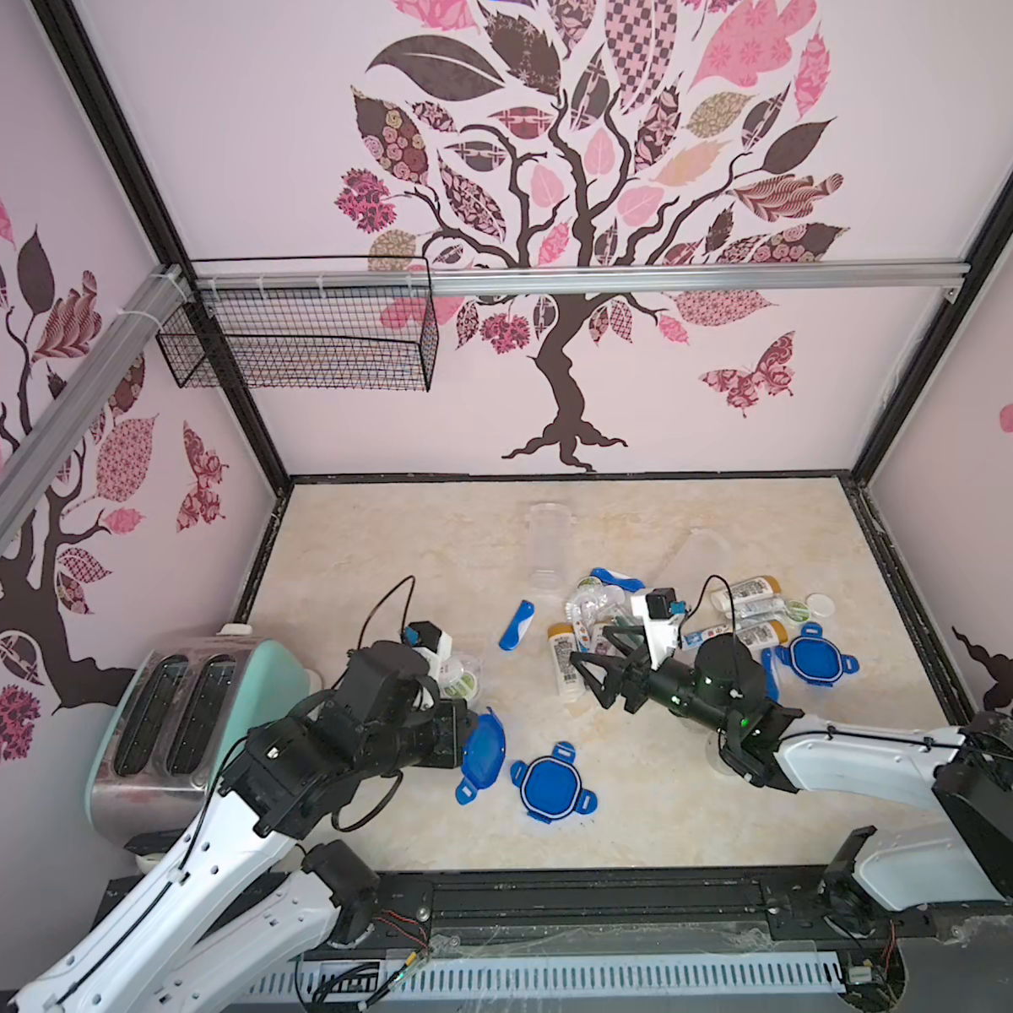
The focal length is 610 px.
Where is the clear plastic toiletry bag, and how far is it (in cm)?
(592, 603), 102.0 cm
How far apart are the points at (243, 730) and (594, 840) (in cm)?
46.5
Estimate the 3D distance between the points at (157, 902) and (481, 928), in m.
0.437
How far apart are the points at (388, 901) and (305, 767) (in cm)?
39.6
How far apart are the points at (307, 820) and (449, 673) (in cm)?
33.3
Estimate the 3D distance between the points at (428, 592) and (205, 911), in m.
0.655
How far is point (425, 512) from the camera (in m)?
1.191
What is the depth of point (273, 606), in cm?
105.5
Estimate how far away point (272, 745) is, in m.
0.483
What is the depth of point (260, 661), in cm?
78.3
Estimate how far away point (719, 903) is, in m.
0.773
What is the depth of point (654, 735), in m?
0.909
